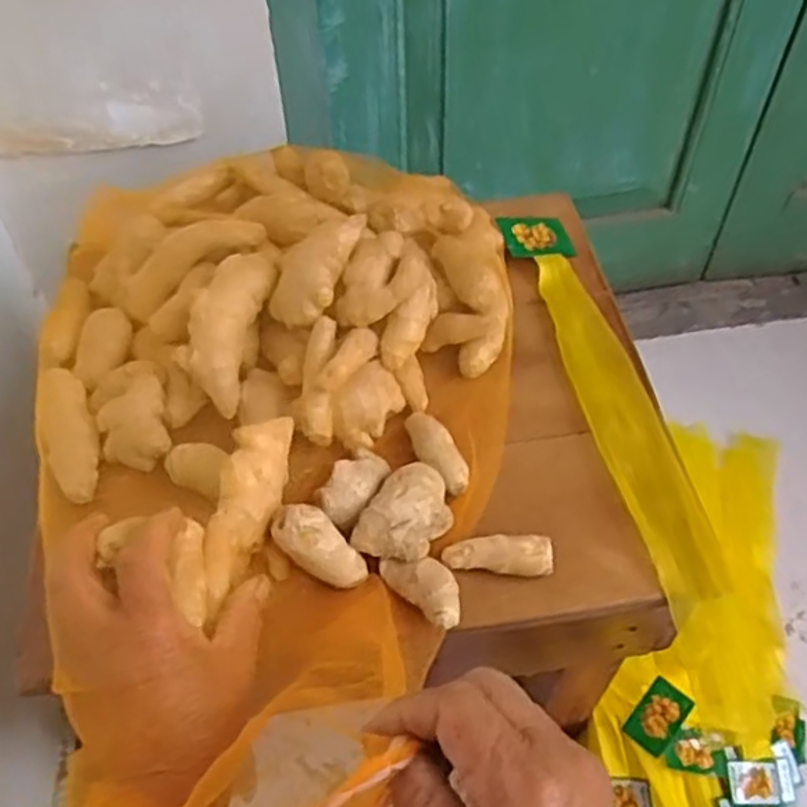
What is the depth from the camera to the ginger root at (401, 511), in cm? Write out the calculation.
Edge pixels: (436, 470), (373, 556)
Real size across the view ~ 6.2 cm
Apparent size = sqrt((436 - 373)**2 + (556 - 470)**2) = 107 px
Focal length ~ 810 px
Depth = focal length * real size / apparent size = 810 * 6.2 / 107 = 46.9 cm
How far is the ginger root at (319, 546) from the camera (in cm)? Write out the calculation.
Edge pixels: (279, 509), (357, 586)
Real size across the view ~ 6.1 cm
Apparent size = sqrt((357 - 279)**2 + (586 - 509)**2) = 110 px
Depth = focal length * real size / apparent size = 810 * 6.1 / 110 = 44.9 cm
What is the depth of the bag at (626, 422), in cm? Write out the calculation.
Edge pixels: (532, 218), (705, 600)
Real size across the view ~ 29.7 cm
Apparent size = sqrt((705 - 532)**2 + (600 - 218)**2) = 419 px
Depth = focal length * real size / apparent size = 810 * 29.7 / 419 = 57.4 cm
